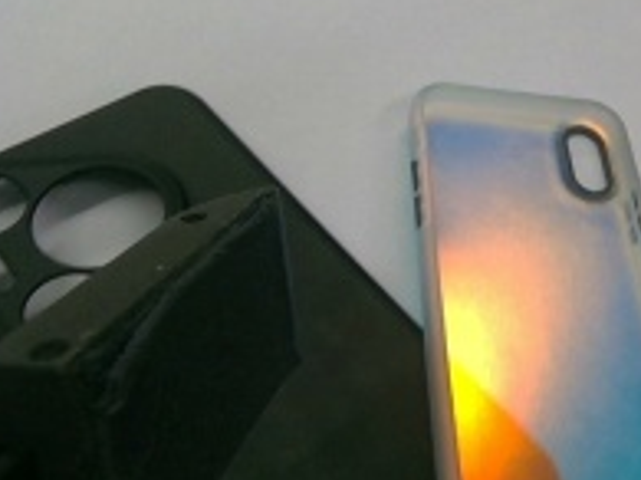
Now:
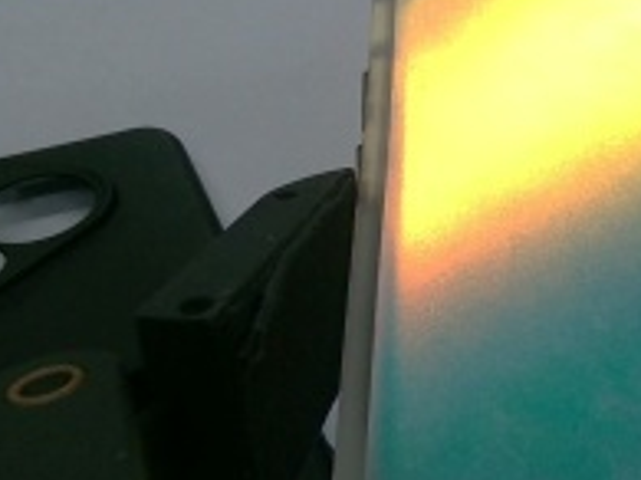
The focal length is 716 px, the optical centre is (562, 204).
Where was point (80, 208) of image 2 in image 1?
[132, 200]
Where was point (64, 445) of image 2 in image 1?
on the gripper
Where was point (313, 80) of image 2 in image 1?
out of view
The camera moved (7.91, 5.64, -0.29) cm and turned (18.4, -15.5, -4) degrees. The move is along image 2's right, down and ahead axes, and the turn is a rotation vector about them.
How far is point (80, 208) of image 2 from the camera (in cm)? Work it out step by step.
In image 1: (132, 200)
Lens distortion: small
With the camera's turn undone = (132, 200) rotated by (-18.4, 15.5, 4) degrees = (346, 403)
Shift in x = 346 - 80 = 266 px
Pixels from centre = 346 - 562 = -216 px
Depth = (focal length * move right - pixels from centre * move ahead) / shift = (716 * 7.91 - (-216) * (-0.29)) / 266 = (5663.56 - 62.64) / 266 = 5600.92 / 266 = 21.1 cm
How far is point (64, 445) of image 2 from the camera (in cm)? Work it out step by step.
In image 1: it moves with the camera, so can't triangulate
Estimated depth ≈ 5.5 cm
